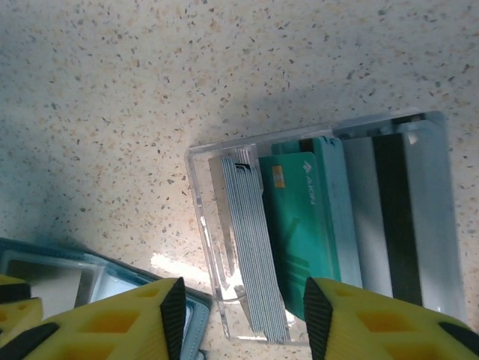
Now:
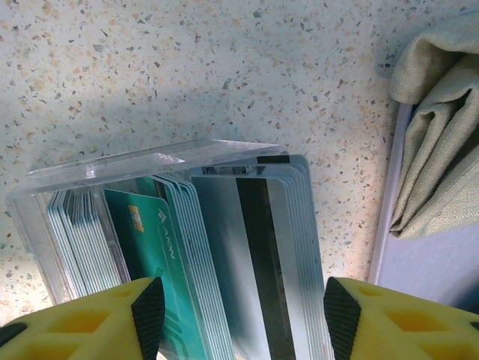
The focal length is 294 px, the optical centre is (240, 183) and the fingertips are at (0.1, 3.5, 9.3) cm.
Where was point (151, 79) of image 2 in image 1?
[286, 74]
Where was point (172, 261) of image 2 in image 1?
[312, 207]
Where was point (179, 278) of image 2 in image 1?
[316, 222]
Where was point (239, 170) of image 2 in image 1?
[373, 132]
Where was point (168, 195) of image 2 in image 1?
[317, 147]
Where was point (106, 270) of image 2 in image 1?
[258, 213]
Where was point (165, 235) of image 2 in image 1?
[308, 184]
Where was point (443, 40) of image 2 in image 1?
out of view
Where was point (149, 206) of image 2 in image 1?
[294, 162]
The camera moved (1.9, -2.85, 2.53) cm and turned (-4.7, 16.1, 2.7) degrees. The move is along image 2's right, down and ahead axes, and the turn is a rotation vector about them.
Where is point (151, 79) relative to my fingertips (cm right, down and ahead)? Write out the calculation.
In image 1: (286, 74)
Lens distortion: small
Corrected for the turn = (286, 74) rotated by (4.7, -16.1, -2.7) degrees = (197, 46)
Parallax in x = 197 - 151 = 46 px
Pixels from centre = 197 - 240 = -43 px
Depth = (focal length * move right - pixels from centre * move ahead) / parallax = (294 * 1.9 - (-43) * 2.53) / 46 = (558.6 - (-108.79)) / 46 = 667.39 / 46 = 14.5 cm
Right of the camera = (x - centre x) * depth / focal length = (151 - 240) * 14.5 / 294 = -4.4 cm
Down from the camera = (y - centre y) * depth / focal length = (79 - 183) * 14.5 / 294 = -5.1 cm
From the fingertips = (right, down, depth) - fingertips = (-4.4, -5.1, 14.5) - (0.1, 3.5, 9.3) = (-4.5, -8.6, 5.2) cm
Is that point where the fingertips would close? no
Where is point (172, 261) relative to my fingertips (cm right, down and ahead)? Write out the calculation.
In image 1: (312, 207)
Lens distortion: small
Corrected for the turn = (312, 207) rotated by (4.7, -16.1, -2.7) degrees = (228, 181)
Parallax in y = 181 - 261 = -80 px
Pixels from centre = 181 - 183 = -2 px
Depth = (focal length * move down - pixels from centre * move ahead) / parallax = (294 * (-2.85) - (-2) * 2.53) / (-80) = (-837.9 - (-5.06)) / (-80) = -832.84 / (-80) = 10.4 cm
Right of the camera = (x - centre x) * depth / focal length = (172 - 240) * 10.4 / 294 = -2.4 cm
Down from the camera = (y - centre y) * depth / focal length = (261 - 183) * 10.4 / 294 = 2.8 cm
From the fingertips = (right, down, depth) - fingertips = (-2.4, 2.8, 10.4) - (0.1, 3.5, 9.3) = (-2.5, -0.7, 1.1) cm
Is that point where the fingertips would close? maybe
